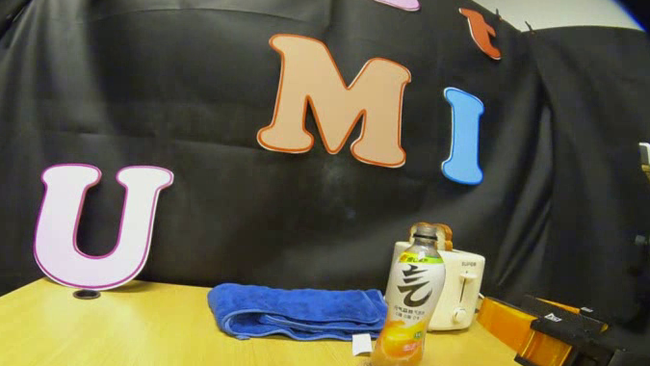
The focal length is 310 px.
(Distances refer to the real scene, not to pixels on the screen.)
Distance (point (518, 262), point (199, 341)): 97.3 centimeters
point (238, 169) depth: 62.1 centimeters
point (35, 139) depth estimate: 46.1 centimeters
3D distance between point (35, 139) and point (170, 95): 34.3 centimeters
point (199, 341) range from camera: 33.3 centimeters
